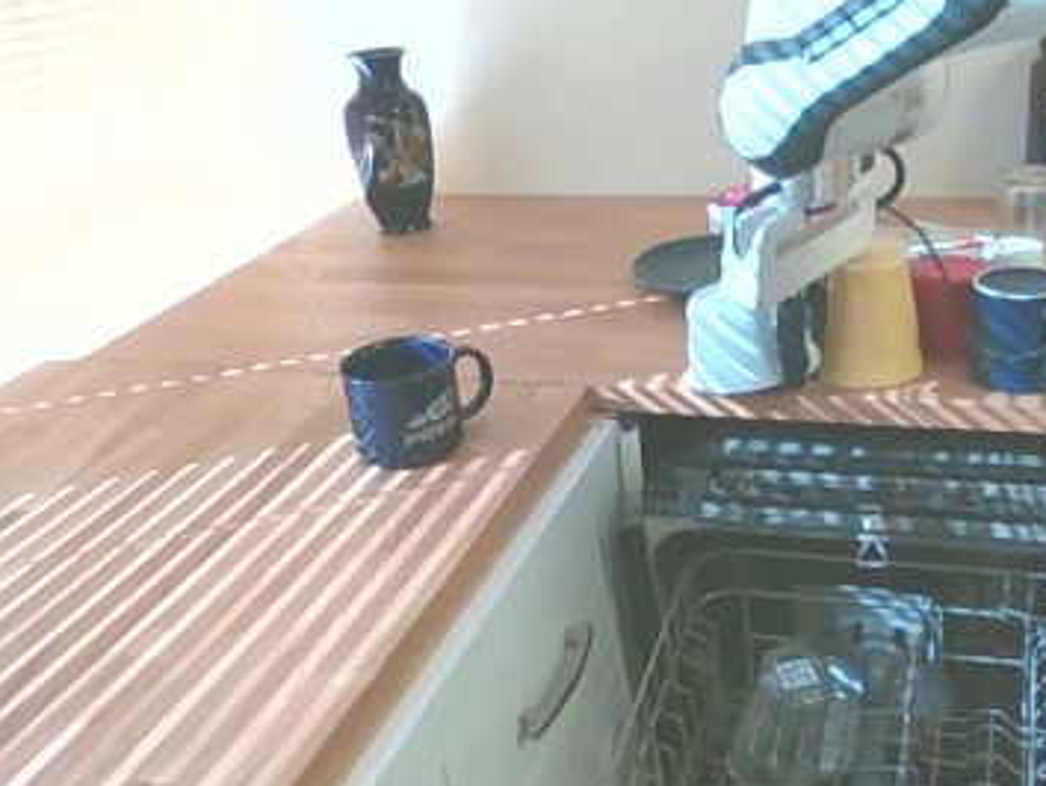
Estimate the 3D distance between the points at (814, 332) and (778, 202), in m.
0.143
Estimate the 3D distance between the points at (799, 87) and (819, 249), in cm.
24.6
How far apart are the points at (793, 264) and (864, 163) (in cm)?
11.3
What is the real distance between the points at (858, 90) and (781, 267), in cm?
23.6
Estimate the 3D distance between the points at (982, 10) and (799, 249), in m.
0.331
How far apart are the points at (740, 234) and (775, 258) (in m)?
0.042
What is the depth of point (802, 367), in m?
1.055
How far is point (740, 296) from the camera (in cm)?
95.3
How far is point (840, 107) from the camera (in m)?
0.775
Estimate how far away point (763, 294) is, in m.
0.953
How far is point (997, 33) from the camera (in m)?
0.699
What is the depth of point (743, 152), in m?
0.840
